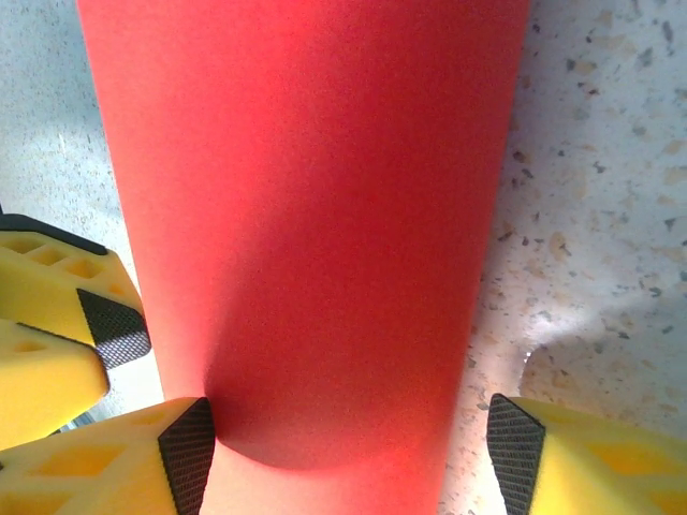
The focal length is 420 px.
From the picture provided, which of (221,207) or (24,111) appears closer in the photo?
(221,207)

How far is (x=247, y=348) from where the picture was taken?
0.254 feet

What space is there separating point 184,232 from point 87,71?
21.9 centimetres

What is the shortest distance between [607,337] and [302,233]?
63mm

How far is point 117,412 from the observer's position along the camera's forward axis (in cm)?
38.2

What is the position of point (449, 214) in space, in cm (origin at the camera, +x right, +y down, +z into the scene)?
(1.7, -0.8, 7.0)

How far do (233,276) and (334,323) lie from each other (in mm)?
19

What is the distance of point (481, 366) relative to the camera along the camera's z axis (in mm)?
104

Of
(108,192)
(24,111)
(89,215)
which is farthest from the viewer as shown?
(24,111)

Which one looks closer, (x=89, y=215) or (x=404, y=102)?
(x=404, y=102)

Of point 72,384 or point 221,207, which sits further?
point 72,384

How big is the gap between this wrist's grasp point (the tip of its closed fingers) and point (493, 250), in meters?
0.049

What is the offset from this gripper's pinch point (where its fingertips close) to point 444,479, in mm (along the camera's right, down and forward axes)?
(28, 29, 29)

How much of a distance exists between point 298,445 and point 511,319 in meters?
0.054

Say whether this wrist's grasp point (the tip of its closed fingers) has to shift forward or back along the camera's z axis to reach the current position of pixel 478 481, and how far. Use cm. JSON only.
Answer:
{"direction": "forward", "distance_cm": 2.0}

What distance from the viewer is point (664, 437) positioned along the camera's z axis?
69 millimetres

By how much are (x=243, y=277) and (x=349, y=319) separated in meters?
0.020

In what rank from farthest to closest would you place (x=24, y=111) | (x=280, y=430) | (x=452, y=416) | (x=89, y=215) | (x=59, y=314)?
(x=24, y=111), (x=89, y=215), (x=59, y=314), (x=452, y=416), (x=280, y=430)

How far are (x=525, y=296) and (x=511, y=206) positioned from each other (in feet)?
0.066

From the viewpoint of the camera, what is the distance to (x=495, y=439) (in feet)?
0.294

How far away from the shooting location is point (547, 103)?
3.11 inches

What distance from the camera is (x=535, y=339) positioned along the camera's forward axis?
0.303 ft

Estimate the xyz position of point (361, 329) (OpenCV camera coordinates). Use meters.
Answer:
(0.003, 0.012, 0.074)

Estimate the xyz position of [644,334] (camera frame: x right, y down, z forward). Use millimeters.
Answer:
(56, 13, 77)

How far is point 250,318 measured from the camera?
0.245 ft

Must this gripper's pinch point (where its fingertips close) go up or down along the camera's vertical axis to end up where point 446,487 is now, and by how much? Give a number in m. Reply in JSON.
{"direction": "down", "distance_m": 0.032}

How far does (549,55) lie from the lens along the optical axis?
3.02 inches
